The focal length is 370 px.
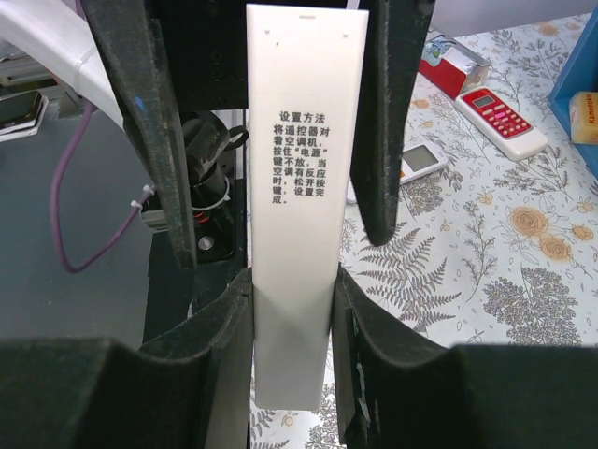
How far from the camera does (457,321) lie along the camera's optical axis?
14.75 inches

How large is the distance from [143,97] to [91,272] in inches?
17.47

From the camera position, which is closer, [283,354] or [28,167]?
[283,354]

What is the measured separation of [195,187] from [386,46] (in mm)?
362

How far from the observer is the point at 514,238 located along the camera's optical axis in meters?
0.41

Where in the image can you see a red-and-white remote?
[500, 116]

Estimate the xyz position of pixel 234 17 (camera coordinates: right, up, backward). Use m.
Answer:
(-0.024, 0.077, -0.133)

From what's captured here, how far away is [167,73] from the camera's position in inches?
4.28

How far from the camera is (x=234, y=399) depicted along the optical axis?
8.3cm

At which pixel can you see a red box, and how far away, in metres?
(448, 70), 0.531 metres

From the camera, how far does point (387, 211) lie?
0.401 ft

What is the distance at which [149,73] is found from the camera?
10.2 cm

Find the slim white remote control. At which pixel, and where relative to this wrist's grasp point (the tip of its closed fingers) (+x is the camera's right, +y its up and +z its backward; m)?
(304, 187), offset (0.003, 0.031, 0.043)

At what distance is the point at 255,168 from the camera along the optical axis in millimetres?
103

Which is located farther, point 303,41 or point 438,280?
point 438,280

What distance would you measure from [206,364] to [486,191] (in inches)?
18.45

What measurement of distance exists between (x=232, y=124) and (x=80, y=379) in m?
0.58

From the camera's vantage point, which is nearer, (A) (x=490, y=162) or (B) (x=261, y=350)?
(B) (x=261, y=350)

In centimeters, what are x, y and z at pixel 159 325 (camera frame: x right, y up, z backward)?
(-16.1, -11.2, -41.9)

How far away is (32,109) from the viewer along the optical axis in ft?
2.16
